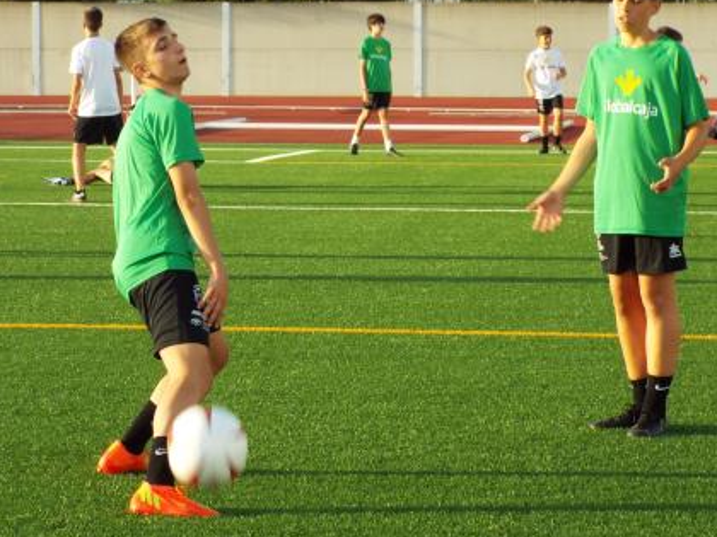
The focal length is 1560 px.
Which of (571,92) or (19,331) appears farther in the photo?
(571,92)

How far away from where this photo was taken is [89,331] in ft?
30.0

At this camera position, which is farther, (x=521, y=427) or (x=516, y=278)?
(x=516, y=278)

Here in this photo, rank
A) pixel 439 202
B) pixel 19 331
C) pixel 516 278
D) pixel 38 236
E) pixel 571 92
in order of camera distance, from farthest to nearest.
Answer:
pixel 571 92, pixel 439 202, pixel 38 236, pixel 516 278, pixel 19 331

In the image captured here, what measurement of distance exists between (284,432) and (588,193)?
11.1 meters

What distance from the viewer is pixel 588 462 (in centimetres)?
621

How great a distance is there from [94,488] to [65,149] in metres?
19.1

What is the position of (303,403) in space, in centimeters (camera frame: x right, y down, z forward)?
(-26, 63, 727)

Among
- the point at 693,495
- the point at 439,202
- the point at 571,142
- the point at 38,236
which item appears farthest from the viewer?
the point at 571,142

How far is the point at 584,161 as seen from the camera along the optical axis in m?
6.77

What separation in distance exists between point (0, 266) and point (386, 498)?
6.75 metres

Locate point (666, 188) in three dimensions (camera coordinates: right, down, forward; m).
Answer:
(1.28, -0.33, 6.47)

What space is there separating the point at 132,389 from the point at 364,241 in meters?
5.84

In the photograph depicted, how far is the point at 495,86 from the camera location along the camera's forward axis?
4258 centimetres

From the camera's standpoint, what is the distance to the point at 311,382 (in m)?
7.70

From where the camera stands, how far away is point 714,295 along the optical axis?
34.2 ft

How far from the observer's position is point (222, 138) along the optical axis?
89.4 feet

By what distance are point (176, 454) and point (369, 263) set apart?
267 inches

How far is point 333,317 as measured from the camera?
9.55 metres

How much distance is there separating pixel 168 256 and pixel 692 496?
210cm

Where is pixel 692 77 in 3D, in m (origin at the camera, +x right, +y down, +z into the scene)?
(1.41, -0.81, 6.59)

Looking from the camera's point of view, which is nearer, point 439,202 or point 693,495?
point 693,495

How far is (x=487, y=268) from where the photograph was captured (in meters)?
11.6
